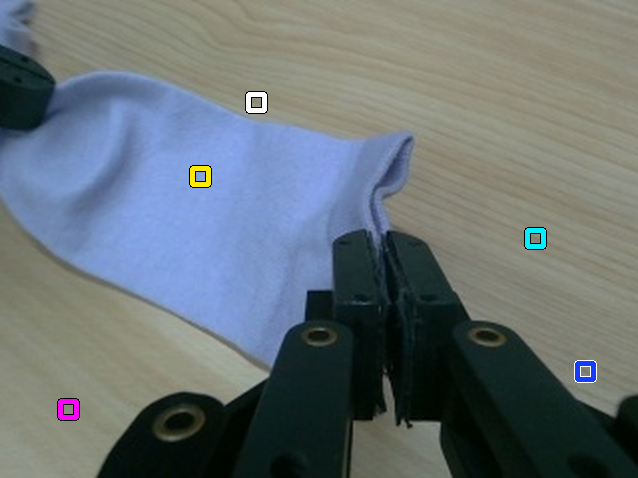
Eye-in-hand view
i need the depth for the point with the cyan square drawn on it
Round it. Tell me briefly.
Estimated at 16 centimetres.

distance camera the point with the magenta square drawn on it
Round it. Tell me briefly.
15 centimetres from the camera.

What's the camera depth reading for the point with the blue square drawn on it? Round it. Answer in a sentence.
The point with the blue square drawn on it sits about 14 centimetres away.

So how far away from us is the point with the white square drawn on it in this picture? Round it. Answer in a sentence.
Its depth is about 21 centimetres.

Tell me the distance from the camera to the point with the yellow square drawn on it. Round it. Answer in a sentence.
I'd say 18 centimetres.

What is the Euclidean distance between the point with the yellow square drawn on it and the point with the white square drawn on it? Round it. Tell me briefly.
Close to 6 centimetres.

